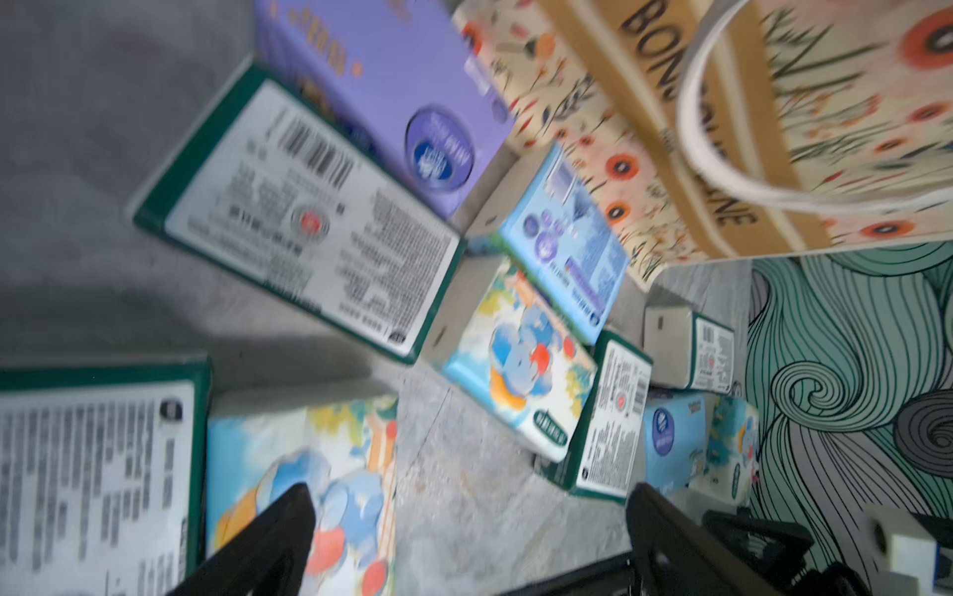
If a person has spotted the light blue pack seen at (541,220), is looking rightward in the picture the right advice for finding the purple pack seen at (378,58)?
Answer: no
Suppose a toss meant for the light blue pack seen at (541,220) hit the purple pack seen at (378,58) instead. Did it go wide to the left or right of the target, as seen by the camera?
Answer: left
